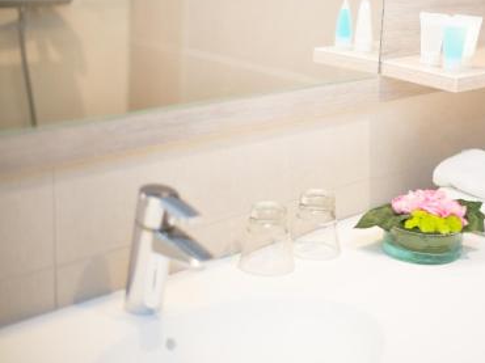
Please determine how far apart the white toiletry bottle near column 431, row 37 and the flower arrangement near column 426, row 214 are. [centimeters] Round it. 24 cm
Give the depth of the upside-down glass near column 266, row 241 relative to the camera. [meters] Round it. 1.74 m
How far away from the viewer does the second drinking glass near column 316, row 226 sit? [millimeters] 1793 mm
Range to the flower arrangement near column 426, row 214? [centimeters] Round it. 178 cm
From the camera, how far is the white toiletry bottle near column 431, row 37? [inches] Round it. 72 in
